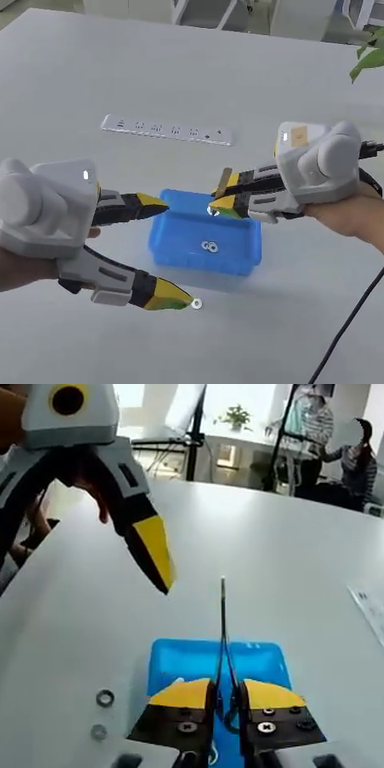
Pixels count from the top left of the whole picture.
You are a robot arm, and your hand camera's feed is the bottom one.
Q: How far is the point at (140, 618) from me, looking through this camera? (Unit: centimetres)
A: 31.3 centimetres
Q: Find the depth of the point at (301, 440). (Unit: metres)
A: 1.517 metres
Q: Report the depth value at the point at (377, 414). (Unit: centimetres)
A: 265.2 centimetres
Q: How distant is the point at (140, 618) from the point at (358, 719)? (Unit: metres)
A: 0.289 metres
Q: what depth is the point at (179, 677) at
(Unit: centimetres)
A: 24.7 centimetres
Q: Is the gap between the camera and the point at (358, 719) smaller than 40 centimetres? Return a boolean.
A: true
